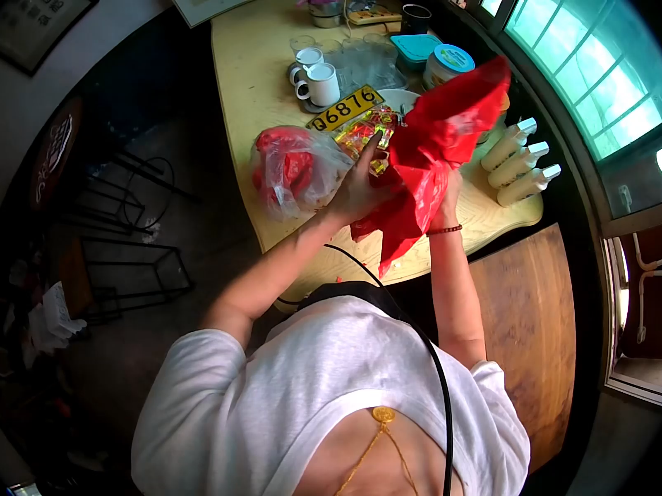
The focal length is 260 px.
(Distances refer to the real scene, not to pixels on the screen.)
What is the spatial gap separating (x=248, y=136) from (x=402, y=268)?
0.58m

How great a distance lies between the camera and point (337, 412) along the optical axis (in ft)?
0.58

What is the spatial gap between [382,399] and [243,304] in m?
0.22

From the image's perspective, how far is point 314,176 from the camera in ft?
1.90

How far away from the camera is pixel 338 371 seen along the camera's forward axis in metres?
0.22

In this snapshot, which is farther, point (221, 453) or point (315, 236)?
point (315, 236)

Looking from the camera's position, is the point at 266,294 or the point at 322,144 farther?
the point at 322,144

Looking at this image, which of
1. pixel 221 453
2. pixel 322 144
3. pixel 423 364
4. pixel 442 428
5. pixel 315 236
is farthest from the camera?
pixel 322 144

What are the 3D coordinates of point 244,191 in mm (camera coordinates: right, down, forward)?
(-239, -160, 674)

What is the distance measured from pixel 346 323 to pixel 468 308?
198 millimetres

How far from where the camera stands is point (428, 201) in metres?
0.27

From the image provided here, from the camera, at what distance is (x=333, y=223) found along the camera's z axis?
33.4 cm

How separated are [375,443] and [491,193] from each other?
2.272 ft

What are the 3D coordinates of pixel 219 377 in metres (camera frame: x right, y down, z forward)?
(-0.102, 0.123, 0.201)

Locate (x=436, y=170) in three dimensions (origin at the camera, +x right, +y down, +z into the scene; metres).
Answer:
(0.134, -0.096, 0.291)

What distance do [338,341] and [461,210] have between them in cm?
53.1

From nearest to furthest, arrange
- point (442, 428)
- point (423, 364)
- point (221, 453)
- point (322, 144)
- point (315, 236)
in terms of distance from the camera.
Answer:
point (221, 453)
point (442, 428)
point (423, 364)
point (315, 236)
point (322, 144)

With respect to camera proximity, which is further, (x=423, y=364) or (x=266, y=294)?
(x=266, y=294)

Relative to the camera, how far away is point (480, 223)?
0.60 metres

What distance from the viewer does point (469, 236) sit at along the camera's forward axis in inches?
23.63

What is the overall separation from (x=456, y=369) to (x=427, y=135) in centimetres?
28.2

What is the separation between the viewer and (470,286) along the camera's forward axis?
1.126 ft

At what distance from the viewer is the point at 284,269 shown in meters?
0.34
